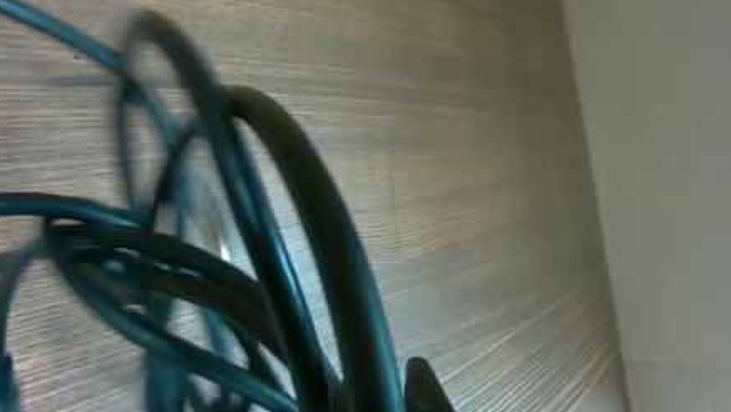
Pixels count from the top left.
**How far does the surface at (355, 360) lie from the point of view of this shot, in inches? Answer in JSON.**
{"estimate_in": 2.8}

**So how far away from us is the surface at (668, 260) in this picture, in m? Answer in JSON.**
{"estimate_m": 0.773}

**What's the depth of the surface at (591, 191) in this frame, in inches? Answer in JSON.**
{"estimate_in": 32.1}

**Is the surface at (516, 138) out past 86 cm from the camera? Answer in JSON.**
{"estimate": false}

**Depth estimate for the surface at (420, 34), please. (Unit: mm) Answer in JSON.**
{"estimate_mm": 546}

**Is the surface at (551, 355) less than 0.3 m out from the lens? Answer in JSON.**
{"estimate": false}

